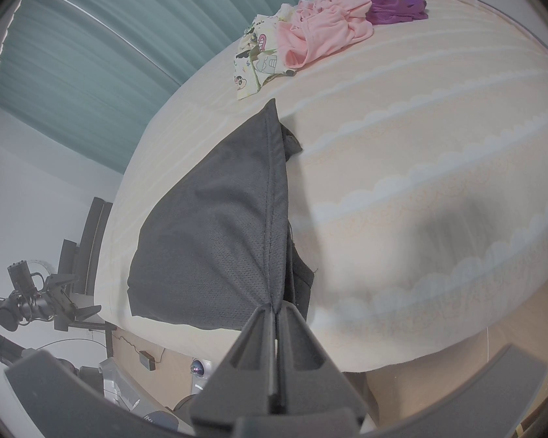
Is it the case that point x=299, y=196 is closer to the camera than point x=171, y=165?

yep

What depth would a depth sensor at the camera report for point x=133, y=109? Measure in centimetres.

118.9 cm

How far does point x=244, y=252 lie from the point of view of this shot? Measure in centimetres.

13.1 cm

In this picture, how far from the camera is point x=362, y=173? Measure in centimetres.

12.7 cm

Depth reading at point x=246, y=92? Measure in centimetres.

27.6 cm

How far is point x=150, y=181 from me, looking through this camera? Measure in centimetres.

40.8 cm

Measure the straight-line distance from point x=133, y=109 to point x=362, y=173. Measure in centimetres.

211.6 cm

